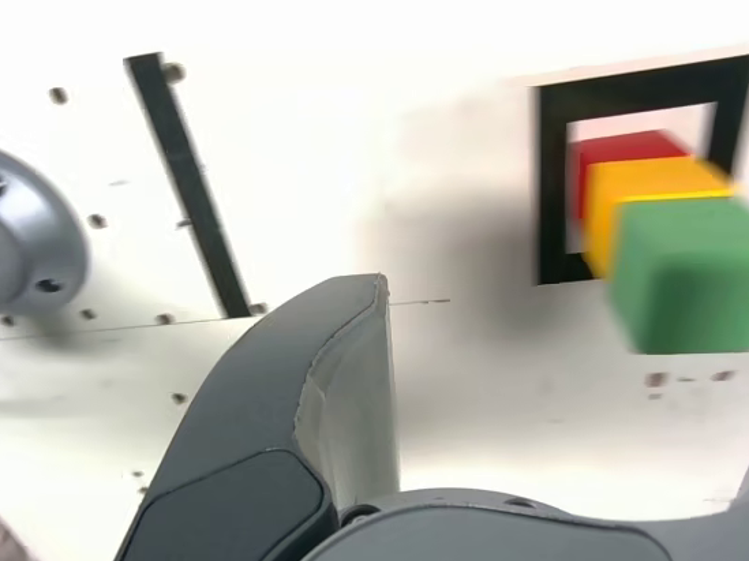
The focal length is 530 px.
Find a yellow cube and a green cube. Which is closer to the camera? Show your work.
Yellow cube: at (667, 178), depth: about 20.5 cm
Green cube: at (701, 262), depth: about 16.2 cm
Comparison: 16.2 < 20.5
Closer: green cube
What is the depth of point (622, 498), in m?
0.397
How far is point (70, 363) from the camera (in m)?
0.365
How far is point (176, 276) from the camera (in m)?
0.318
